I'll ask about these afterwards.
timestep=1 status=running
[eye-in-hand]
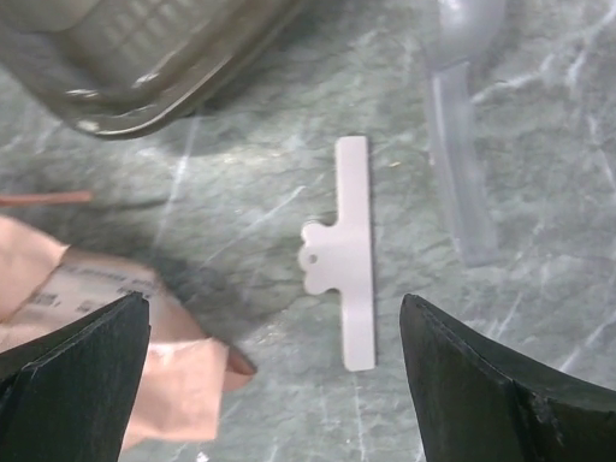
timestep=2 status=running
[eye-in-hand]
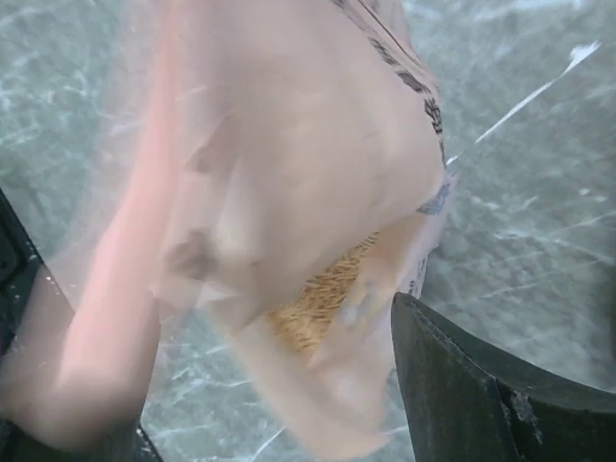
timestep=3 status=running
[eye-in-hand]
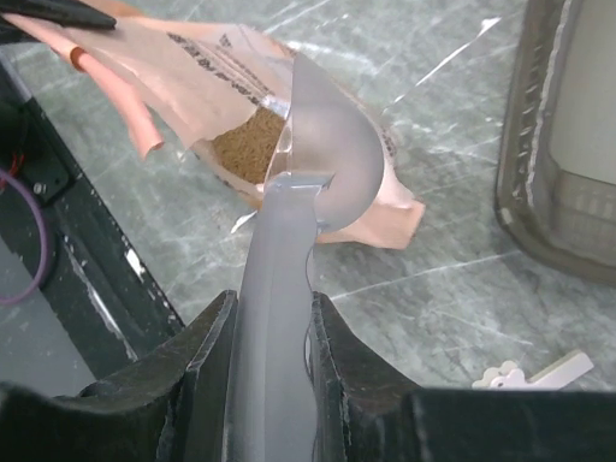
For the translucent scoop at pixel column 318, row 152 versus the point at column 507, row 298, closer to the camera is the translucent scoop at pixel column 318, row 152.
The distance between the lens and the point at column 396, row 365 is 44.8 cm.
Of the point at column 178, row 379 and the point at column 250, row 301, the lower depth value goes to the point at column 178, row 379.
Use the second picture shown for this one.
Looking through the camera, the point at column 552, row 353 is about 30.6 cm away.
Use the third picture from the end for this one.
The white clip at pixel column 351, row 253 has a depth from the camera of 30.5 cm.
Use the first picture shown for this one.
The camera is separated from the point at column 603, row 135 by 28.0 cm.
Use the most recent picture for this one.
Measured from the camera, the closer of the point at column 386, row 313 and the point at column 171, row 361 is the point at column 171, row 361.
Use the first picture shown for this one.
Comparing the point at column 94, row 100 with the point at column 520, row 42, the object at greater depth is the point at column 520, row 42.
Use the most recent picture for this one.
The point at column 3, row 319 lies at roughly 52.4 cm from the camera.
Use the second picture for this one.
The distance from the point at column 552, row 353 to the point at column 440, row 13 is 24.3 cm.
